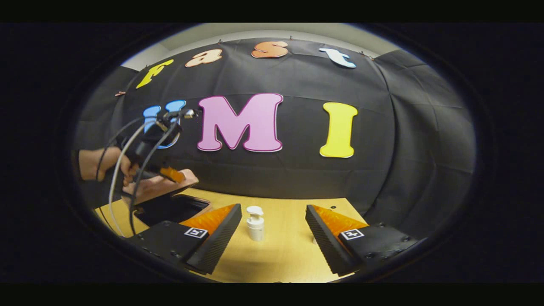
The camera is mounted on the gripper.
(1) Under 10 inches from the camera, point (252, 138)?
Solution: no
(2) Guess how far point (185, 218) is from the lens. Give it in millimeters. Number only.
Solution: 383
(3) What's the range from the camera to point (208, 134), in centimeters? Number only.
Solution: 49.4
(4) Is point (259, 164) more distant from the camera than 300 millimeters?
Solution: yes
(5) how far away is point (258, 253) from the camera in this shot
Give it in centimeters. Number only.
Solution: 27.3
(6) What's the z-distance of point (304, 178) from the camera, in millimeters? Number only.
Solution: 547
